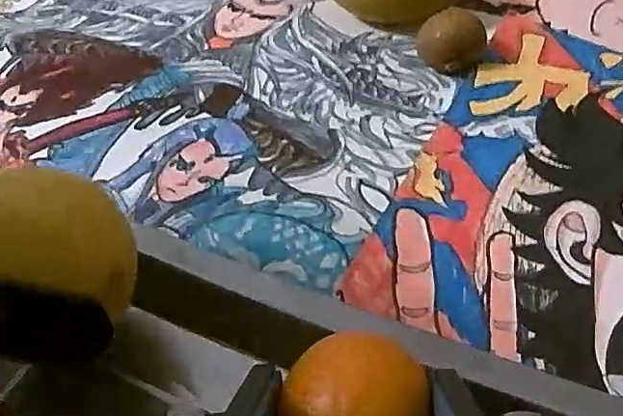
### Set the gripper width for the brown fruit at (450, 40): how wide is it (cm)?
2.9 centimeters

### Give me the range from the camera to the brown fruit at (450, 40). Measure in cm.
28.5 centimeters

